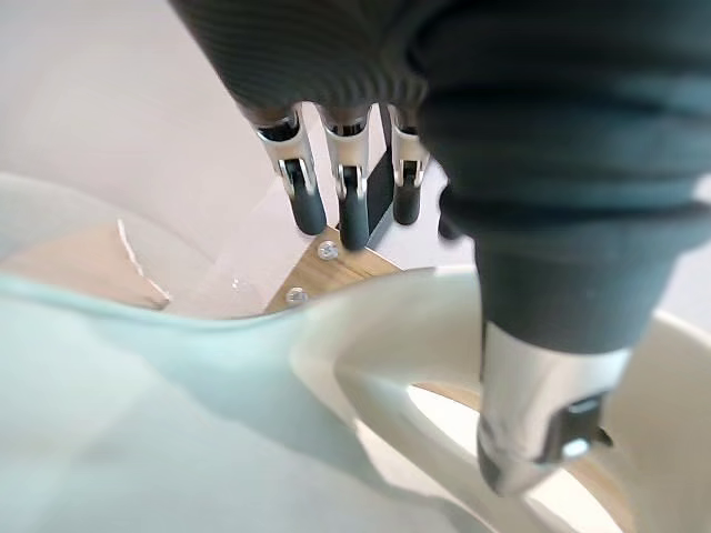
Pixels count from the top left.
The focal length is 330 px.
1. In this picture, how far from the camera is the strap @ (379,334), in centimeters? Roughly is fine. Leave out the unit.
13
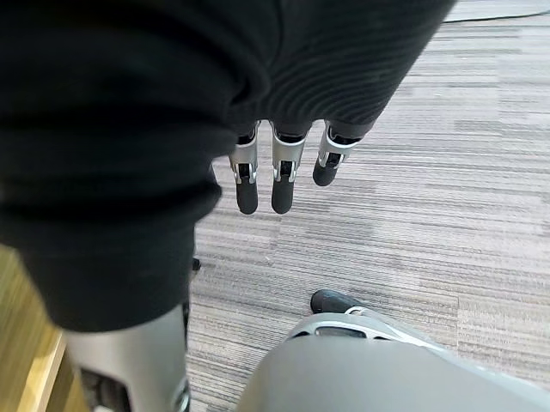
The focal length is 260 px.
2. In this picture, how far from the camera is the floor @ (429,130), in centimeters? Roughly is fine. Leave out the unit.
60
